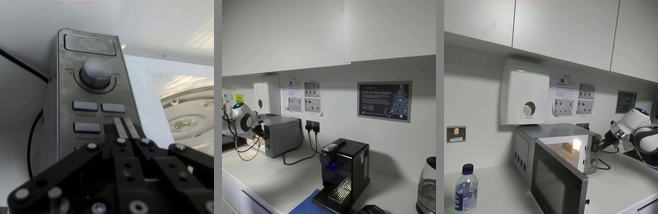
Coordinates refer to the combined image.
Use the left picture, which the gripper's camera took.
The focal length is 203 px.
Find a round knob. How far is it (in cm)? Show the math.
Position in the image: (96, 73)
Edge pixels: (81, 68), (111, 77)
Apparent size = √((111 − 81)² + (77 − 68)²) = 31 px
Physical size ≈ 3.1 cm
Distance from the camera = focal length × physical size / apparent size = 203 × 3.1 / 31 = 20.3 cm
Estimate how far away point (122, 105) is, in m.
0.192
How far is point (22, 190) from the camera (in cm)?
8.6
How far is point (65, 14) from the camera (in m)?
0.242
